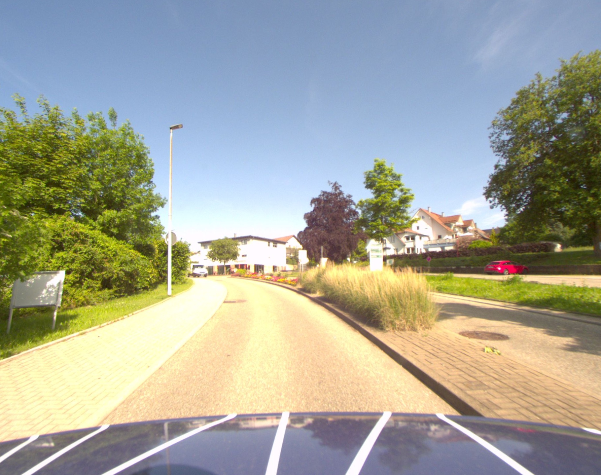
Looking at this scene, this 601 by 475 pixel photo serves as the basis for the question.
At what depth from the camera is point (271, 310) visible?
1017 centimetres

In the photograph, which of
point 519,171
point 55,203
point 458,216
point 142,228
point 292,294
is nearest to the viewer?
point 55,203

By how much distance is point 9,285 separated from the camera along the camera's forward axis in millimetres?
4966

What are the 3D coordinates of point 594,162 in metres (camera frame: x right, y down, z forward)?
(23.87, -5.95, 26.33)

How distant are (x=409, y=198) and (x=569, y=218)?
15.9m

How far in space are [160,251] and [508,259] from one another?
38955 millimetres

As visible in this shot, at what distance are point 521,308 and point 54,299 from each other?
12.4 m

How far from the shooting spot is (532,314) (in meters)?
8.44

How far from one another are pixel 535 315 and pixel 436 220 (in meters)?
74.9

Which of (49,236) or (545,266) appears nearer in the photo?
(49,236)

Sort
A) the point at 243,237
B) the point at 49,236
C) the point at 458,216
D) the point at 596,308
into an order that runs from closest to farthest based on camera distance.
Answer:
1. the point at 596,308
2. the point at 49,236
3. the point at 243,237
4. the point at 458,216

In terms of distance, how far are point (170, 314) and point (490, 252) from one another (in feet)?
174

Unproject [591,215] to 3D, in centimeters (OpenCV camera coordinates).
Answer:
(2400, -167, 2639)

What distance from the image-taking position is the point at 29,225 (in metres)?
5.05

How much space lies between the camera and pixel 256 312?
9.73 metres

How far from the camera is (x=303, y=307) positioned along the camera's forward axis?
1052cm

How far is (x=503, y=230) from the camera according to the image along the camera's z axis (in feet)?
256

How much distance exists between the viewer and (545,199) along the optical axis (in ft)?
97.3

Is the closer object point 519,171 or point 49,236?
point 49,236

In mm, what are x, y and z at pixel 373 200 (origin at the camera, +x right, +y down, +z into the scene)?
(5785, -2877, 24727)

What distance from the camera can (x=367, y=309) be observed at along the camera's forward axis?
6.65 m

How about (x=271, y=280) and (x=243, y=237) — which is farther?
(x=243, y=237)

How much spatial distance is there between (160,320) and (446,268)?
41285 mm
